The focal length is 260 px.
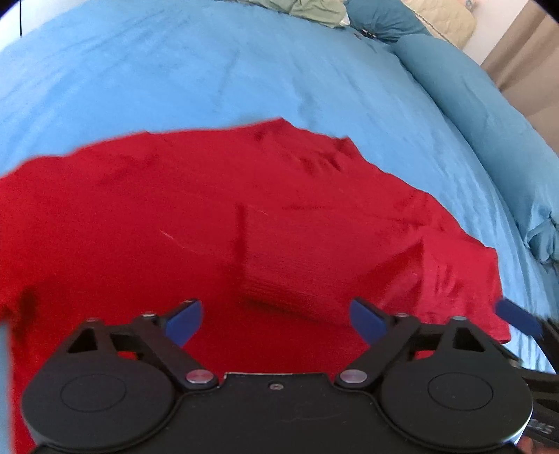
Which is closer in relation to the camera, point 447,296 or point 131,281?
point 131,281

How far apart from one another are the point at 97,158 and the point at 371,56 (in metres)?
0.785

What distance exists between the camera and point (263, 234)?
7.59 inches

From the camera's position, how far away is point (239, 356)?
148 millimetres

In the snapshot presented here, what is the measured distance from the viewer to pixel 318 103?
1.074ft

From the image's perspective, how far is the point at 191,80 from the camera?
0.267 m

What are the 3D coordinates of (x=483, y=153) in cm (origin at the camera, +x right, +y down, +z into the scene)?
(49.6, -21.9, 45.3)

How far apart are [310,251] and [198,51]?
0.365 m

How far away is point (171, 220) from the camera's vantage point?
173 millimetres

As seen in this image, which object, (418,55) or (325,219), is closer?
(325,219)

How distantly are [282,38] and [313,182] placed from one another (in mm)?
460

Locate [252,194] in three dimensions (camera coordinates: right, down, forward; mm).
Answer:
(-21, -40, 206)

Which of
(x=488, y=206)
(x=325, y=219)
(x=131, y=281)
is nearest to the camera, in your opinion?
(x=131, y=281)

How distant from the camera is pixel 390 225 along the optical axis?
0.241 metres

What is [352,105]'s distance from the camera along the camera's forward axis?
1.191 feet

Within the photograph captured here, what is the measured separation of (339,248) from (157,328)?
0.520 feet

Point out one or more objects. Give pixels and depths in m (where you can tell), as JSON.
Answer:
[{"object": "rolled blue duvet", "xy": [489, 115]}, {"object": "red garment", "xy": [175, 217], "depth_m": 0.176}, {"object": "blue bedspread", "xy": [210, 70], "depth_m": 0.290}]

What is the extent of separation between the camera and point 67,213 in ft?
0.476
